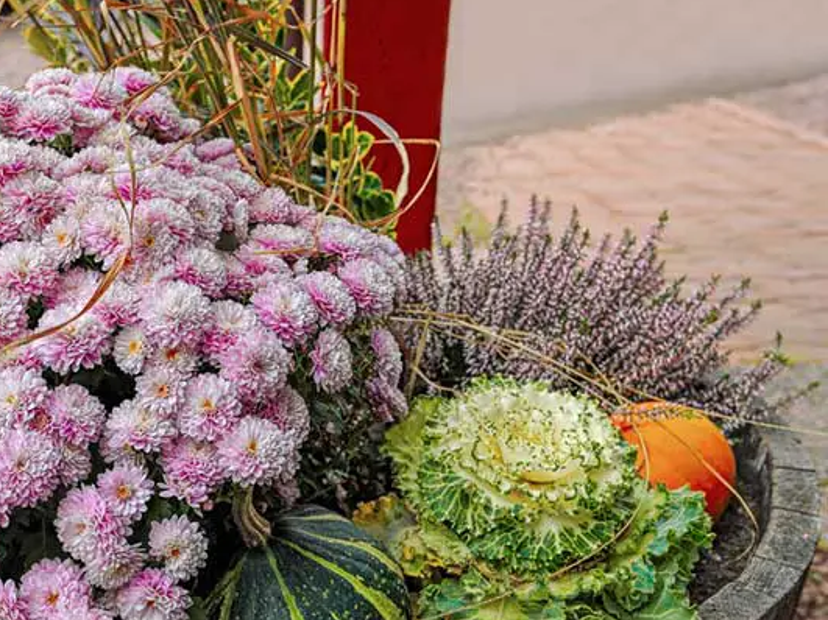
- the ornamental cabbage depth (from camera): 115 cm
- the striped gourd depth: 108 cm
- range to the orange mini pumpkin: 127 cm
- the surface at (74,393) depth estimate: 105 cm
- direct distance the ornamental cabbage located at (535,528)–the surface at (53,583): 32 cm
